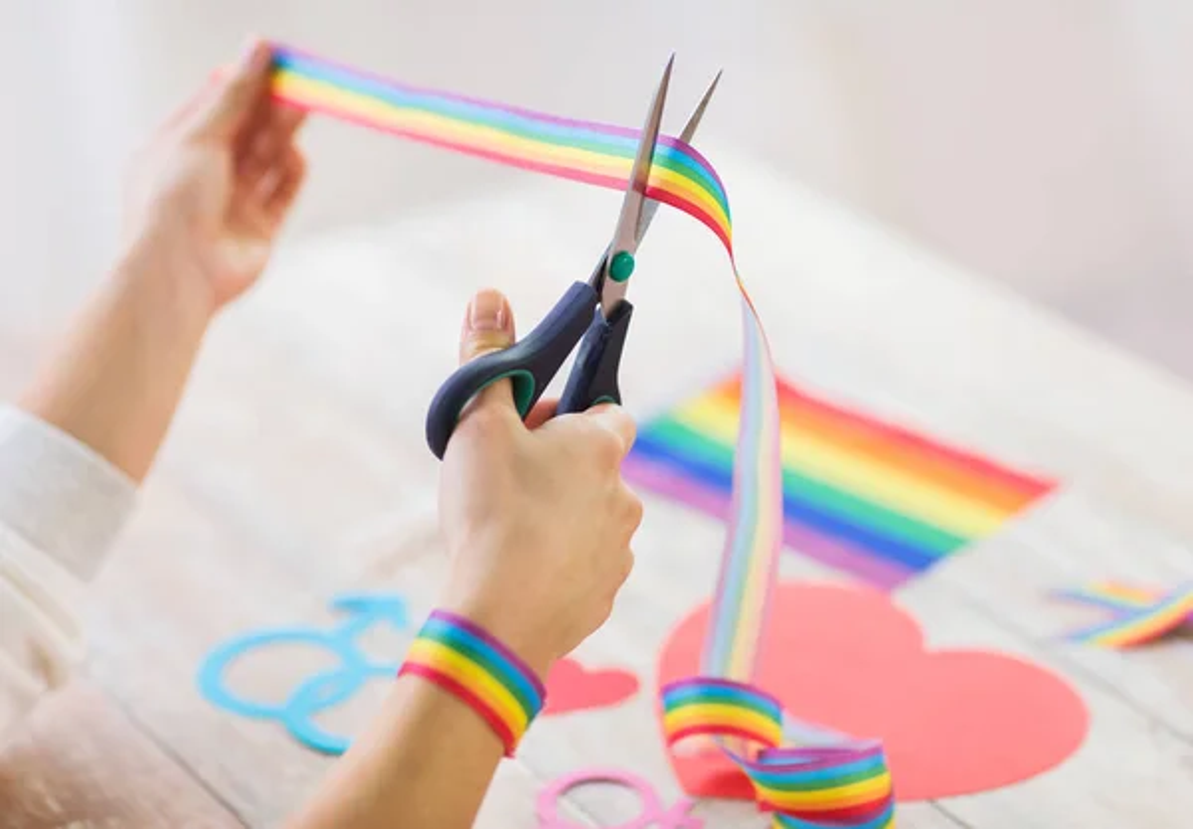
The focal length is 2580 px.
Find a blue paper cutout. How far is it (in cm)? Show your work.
Location: (313, 684)
Opposite edges: (223, 708), (406, 623)
Apparent span = sqrt((406 - 223)^2 + (708 - 623)^2) = 202 px
Real span ≈ 10.2 cm
Distance = focal length * real span / apparent span = 2580 * 10.2 / 202 = 130.3 cm
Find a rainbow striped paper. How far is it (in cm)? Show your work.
Location: (840, 482)
Opposite edges: (637, 442), (1011, 517)
Apparent span = sqrt((1011 - 637)^2 + (517 - 442)^2) = 381 px
Real span ≈ 21.7 cm
Distance = focal length * real span / apparent span = 2580 * 21.7 / 381 = 146.9 cm
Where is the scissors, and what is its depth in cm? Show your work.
Location: (575, 311)
Opposite edges: (440, 454), (718, 72)
Apparent span = sqrt((718 - 440)^2 + (454 - 72)^2) = 472 px
Real span ≈ 20.7 cm
Distance = focal length * real span / apparent span = 2580 * 20.7 / 472 = 113.1 cm
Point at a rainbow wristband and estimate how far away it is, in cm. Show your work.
Location: (478, 674)
Opposite edges: (422, 629), (533, 718)
Apparent span = sqrt((533 - 422)^2 + (718 - 629)^2) = 142 px
Real span ≈ 5.9 cm
Distance = focal length * real span / apparent span = 2580 * 5.9 / 142 = 107.2 cm
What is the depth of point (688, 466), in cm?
148.8
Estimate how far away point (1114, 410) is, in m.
1.512
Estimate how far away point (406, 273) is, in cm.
171.6
